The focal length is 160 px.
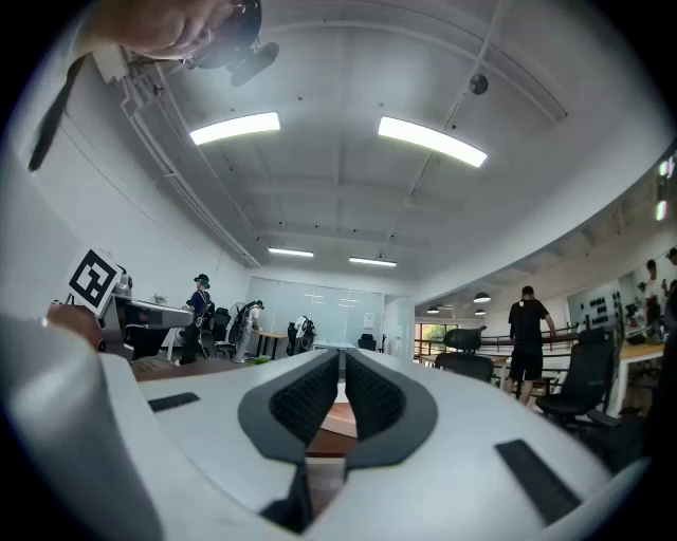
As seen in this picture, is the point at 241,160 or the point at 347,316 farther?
the point at 347,316

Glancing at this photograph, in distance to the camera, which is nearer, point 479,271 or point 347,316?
point 479,271

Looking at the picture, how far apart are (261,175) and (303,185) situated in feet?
3.06

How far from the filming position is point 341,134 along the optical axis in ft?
6.60

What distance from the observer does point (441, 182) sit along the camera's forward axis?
2.53 m

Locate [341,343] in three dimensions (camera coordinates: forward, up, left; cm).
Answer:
(405.8, -196.6, 3.5)

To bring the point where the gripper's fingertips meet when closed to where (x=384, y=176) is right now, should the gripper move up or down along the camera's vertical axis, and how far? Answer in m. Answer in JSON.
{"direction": "up", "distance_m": 1.837}

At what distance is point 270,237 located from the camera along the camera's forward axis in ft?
15.94

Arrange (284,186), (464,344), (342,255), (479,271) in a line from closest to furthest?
1. (464,344)
2. (479,271)
3. (284,186)
4. (342,255)

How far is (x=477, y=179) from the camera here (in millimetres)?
2206

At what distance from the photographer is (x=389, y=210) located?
350.4cm

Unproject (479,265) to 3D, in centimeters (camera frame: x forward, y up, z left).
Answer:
(245.2, 9.9, -258.1)

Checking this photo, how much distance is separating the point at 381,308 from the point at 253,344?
400.1 centimetres

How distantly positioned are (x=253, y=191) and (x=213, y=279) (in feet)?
8.17

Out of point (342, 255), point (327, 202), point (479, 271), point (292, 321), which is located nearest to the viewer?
point (479, 271)

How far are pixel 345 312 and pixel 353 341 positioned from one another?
899 mm

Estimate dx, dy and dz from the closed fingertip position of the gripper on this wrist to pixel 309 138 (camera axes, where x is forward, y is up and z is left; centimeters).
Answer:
(202.6, 221.2, 53.2)

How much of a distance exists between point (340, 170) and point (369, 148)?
701mm

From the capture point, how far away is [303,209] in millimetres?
3791

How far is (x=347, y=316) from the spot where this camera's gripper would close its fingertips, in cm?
469.8

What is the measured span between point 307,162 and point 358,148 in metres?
0.96

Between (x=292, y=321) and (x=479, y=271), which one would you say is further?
(x=292, y=321)

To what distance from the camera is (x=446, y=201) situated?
2922 millimetres

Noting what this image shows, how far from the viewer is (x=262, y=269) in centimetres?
502.5

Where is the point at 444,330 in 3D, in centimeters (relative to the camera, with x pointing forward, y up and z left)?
(615.3, -264.5, -456.0)

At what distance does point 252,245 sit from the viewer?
4.77 metres

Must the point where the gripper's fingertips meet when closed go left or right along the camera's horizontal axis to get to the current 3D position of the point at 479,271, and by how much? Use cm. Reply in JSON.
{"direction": "right", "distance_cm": 257.6}
